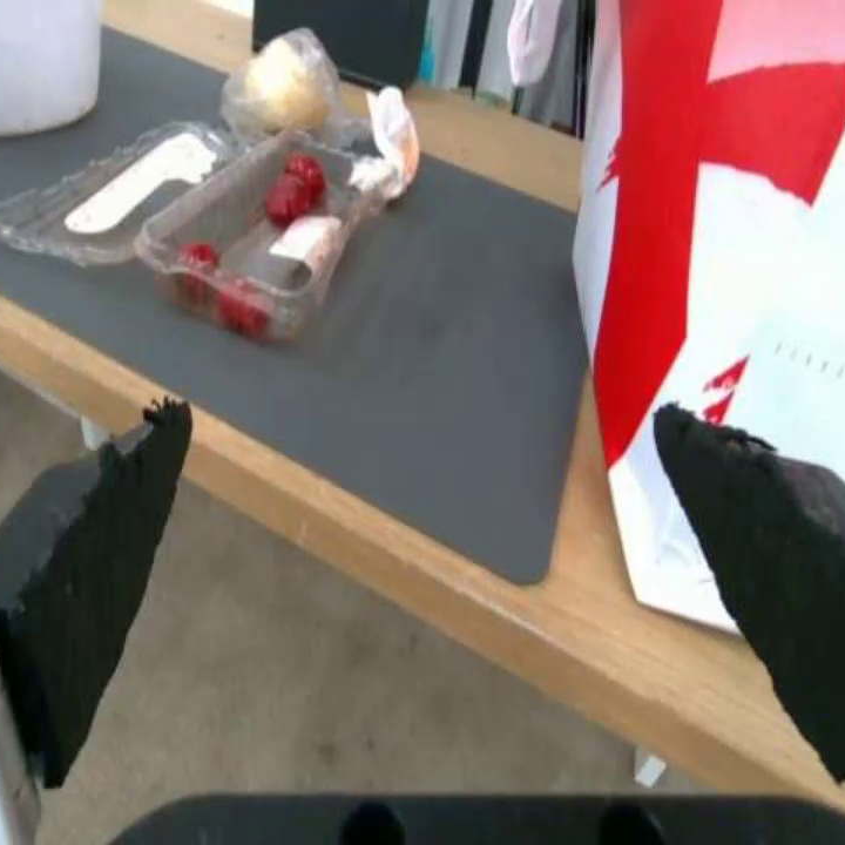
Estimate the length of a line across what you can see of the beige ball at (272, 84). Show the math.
Real span ~ 10.7 cm
Edges: (222, 88), (339, 79)
Span in pixels = sqrt((339 - 222)**2 + (88 - 79)**2) = 117 px
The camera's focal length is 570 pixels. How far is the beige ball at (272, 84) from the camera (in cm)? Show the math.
Distance from the camera = focal length * real span / span in pixels = 570 * 10.7 / 117 = 52.1 cm
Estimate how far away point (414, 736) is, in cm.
104.8
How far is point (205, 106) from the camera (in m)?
0.549
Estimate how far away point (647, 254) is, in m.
0.235
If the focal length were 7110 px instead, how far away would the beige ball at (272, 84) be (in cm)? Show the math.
Distance from the camera = focal length * real span / span in pixels = 7110 * 10.7 / 117 = 650.2 cm
